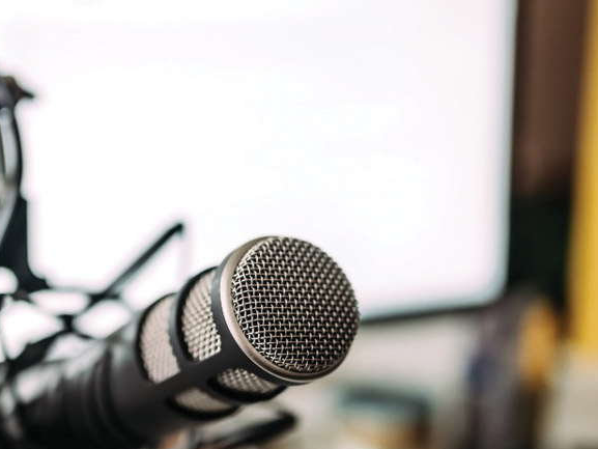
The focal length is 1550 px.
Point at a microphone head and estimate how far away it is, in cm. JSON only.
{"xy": [288, 308], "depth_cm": 63.5}
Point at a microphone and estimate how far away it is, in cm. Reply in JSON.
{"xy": [186, 357], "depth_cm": 67.0}
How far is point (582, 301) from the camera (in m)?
1.422
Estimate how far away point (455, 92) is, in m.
1.140
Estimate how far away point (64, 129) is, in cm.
101.1
